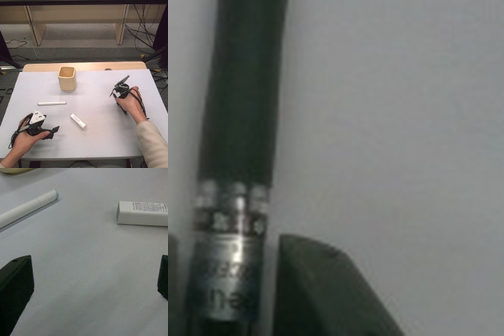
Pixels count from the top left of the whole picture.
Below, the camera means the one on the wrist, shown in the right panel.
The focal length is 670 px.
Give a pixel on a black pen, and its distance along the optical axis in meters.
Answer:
(240, 134), 0.089 meters

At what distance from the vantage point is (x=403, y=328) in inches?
4.62

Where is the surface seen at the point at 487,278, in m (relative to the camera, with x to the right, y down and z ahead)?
(0.025, 0.019, 0.122)

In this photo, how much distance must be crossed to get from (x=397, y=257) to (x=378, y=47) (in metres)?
0.036

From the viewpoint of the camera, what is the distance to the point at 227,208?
0.087 metres

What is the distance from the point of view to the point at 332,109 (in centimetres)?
11.8

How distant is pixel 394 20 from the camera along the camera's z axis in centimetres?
12.3

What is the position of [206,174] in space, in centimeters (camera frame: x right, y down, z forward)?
(-1.7, 0.1, 8.9)

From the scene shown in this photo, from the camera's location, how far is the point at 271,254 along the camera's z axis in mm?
106

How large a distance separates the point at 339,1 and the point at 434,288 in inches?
2.02

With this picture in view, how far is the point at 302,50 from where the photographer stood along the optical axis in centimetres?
11.8

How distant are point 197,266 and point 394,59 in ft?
0.178

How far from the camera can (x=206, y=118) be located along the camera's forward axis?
0.091 meters

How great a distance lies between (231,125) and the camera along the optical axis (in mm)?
89

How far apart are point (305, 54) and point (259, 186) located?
0.120 ft
